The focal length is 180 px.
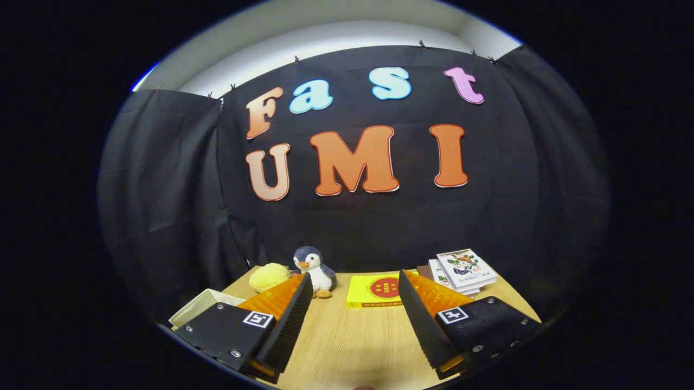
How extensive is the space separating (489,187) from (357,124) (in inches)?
25.92

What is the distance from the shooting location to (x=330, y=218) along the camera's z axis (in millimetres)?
822

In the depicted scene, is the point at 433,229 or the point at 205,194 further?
the point at 205,194

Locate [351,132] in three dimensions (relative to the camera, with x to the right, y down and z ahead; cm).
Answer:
(-0.4, -34.5, 71.4)

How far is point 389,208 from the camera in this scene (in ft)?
2.423

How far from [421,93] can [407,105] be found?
101 mm

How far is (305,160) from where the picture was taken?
0.799m

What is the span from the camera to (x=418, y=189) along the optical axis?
690mm

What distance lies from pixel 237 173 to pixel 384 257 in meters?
1.040

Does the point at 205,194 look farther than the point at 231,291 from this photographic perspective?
Yes

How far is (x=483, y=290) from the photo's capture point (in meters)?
0.407

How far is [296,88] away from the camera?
0.742m

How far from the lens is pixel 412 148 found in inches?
26.10

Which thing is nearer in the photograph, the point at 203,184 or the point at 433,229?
the point at 433,229

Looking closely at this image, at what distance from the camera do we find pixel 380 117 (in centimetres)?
66.8

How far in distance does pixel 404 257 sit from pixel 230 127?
1408 millimetres

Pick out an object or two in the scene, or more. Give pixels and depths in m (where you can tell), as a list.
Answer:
- yellow book (374, 291): 0.517 m
- cream-coloured open box (203, 306)
- penguin plush (314, 271): 0.574 m
- yellow plush (268, 276): 0.548 m
- wooden table (347, 341)

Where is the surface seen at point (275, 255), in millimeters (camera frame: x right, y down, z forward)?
(-487, 394, 1015)
